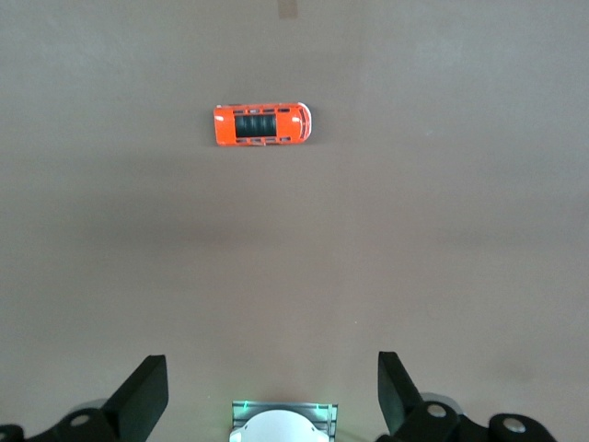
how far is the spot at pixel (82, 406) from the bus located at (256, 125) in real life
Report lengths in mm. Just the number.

627

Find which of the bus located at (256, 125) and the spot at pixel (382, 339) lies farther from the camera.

spot at pixel (382, 339)

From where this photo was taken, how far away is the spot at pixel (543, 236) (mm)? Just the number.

538

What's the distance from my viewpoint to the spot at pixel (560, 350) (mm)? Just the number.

612

